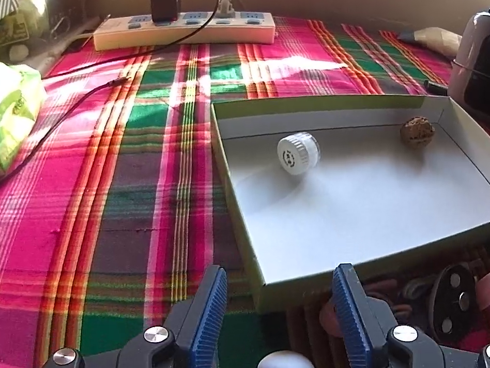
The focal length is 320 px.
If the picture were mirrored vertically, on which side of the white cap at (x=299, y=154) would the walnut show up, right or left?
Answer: Right.
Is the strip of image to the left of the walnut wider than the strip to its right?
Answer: Yes.
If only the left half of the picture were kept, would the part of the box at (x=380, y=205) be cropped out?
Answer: Yes.
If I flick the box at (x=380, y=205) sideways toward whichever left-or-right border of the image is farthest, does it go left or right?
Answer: Left.
